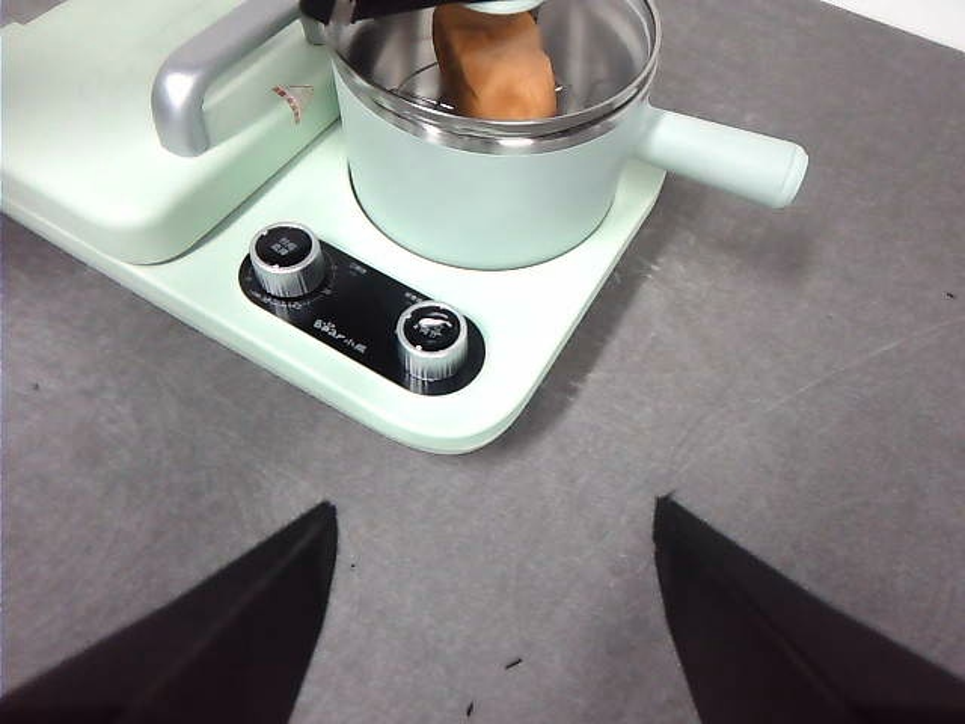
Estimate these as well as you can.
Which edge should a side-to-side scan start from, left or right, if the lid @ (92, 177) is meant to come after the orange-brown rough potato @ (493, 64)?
right
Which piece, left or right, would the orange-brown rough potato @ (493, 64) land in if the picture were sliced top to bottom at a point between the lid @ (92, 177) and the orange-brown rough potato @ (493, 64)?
right
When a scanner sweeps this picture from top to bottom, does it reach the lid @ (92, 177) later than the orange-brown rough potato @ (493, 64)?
yes
